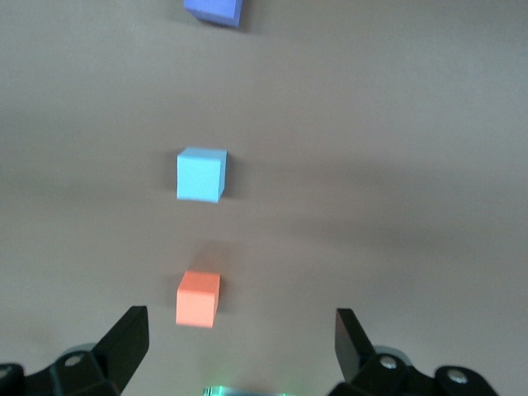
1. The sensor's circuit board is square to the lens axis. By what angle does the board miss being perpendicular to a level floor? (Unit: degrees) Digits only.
71
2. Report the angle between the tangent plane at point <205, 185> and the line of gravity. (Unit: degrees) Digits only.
87
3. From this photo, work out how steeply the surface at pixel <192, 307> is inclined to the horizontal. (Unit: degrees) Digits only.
3
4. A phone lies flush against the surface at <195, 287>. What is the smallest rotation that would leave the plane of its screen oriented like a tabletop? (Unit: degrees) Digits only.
89
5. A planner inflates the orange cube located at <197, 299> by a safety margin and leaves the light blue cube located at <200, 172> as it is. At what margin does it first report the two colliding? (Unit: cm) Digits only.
15.4
